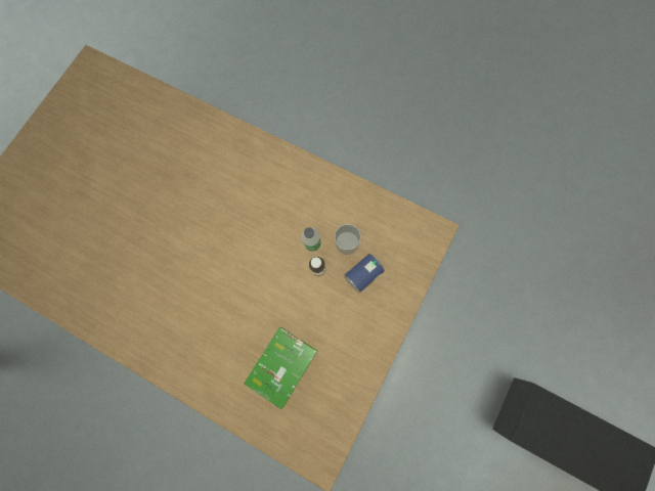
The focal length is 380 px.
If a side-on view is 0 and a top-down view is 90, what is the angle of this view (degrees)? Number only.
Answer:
77
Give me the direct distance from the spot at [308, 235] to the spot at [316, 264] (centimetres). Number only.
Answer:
8.7
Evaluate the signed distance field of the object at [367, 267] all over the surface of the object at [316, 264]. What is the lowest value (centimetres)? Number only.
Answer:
6.1
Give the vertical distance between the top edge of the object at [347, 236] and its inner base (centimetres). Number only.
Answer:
8.2
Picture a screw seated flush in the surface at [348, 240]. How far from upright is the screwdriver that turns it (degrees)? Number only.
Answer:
0
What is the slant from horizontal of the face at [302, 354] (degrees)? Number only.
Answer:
0
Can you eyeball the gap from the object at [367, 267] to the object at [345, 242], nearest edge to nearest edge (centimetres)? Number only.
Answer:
3.7
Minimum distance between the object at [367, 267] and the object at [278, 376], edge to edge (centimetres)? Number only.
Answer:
21.3
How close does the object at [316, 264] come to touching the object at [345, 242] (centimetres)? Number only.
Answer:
6.1
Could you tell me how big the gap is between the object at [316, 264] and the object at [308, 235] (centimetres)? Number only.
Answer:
3.4
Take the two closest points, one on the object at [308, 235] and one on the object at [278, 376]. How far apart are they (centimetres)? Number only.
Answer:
25.6
